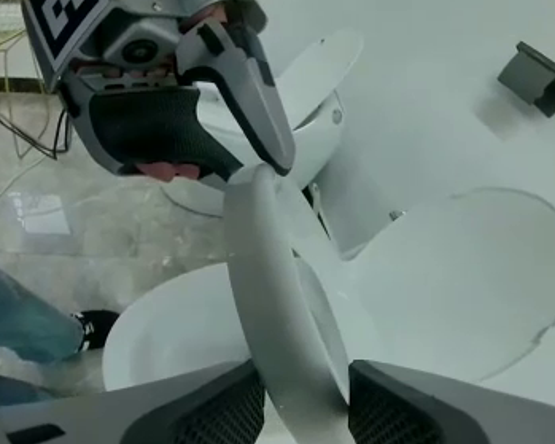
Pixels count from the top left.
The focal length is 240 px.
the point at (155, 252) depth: 81.0 centimetres
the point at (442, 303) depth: 36.1 centimetres
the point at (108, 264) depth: 71.1 centimetres
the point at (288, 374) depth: 8.9 centimetres
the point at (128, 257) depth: 75.7 centimetres
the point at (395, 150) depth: 84.6 centimetres
